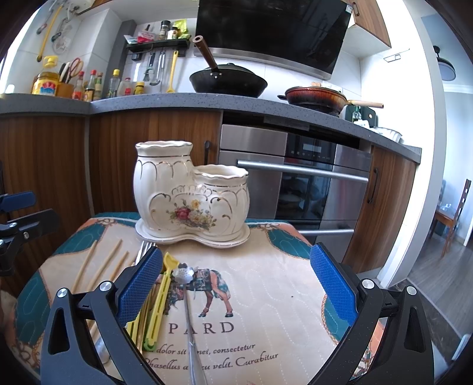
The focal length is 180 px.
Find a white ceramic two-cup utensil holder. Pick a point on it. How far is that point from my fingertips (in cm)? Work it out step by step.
Where the fingertips would meet: pixel (238, 245), depth ≈ 12.9 cm
White ceramic two-cup utensil holder: pixel (189, 195), depth ≈ 23.4 cm
Ahead = object depth - fingertip depth = 23.4 - 12.9 = 10.5 cm
Right of the fingertips ≈ -6.3 cm
Down from the fingertips ≈ -3.6 cm
Straight-line distance = √(ahead² + right² + down²) = √(10.5² + (-6.3)² + (-3.6)²) = 12.8 cm
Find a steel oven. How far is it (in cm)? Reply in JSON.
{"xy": [296, 184], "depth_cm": 57.8}
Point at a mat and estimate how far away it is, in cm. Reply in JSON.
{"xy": [266, 314], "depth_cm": 15.9}
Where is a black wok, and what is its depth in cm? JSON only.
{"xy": [228, 81], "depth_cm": 62.2}
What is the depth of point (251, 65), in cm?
92.2
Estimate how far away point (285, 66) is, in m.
0.917
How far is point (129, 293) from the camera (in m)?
0.064
